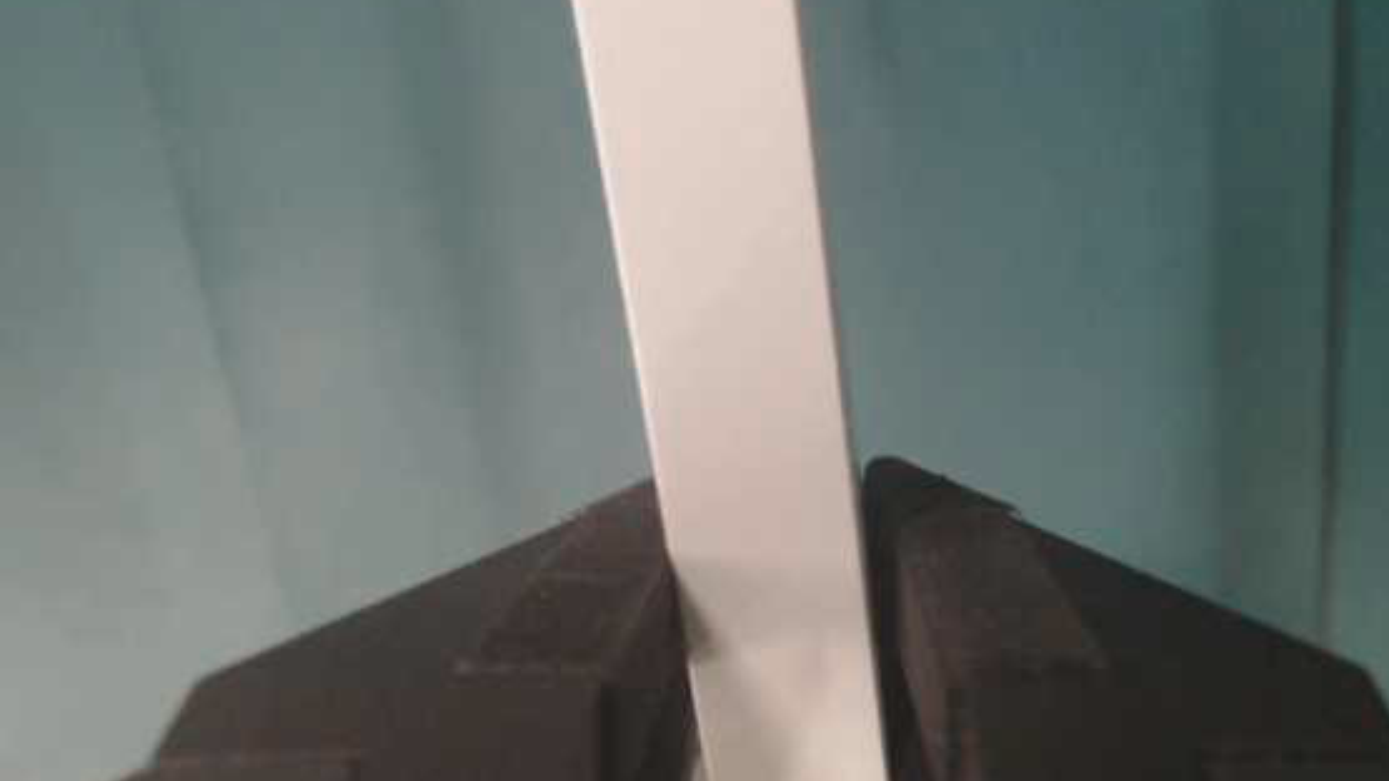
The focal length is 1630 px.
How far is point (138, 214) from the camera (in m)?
0.48
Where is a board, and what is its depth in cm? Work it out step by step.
Location: (727, 341)
Edges: (636, 366), (834, 338)
Apparent size = √((834 − 636)² + (366 − 338)²) = 200 px
Physical size ≈ 1.4 cm
Depth = focal length × physical size / apparent size = 1630 × 1.4 / 200 = 11.4 cm
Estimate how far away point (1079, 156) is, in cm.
46.8
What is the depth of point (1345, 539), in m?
0.51
